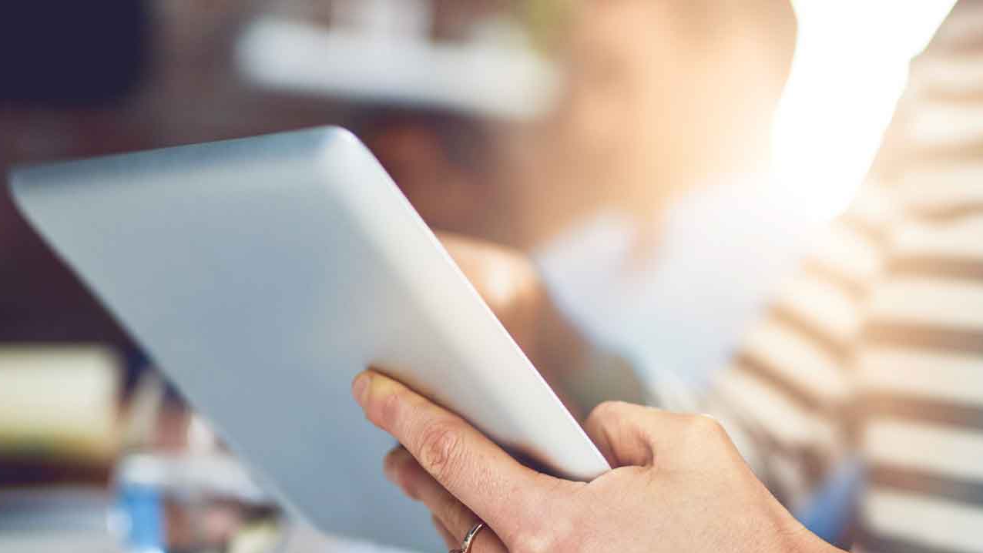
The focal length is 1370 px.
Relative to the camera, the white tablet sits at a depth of 39.2 cm.
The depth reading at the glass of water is 58.6 cm.
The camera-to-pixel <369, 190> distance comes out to 33.4 cm.
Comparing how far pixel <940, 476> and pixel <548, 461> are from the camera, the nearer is pixel <548, 461>.
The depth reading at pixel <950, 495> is 74.9 cm.
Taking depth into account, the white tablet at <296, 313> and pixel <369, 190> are 7.1 cm apart.
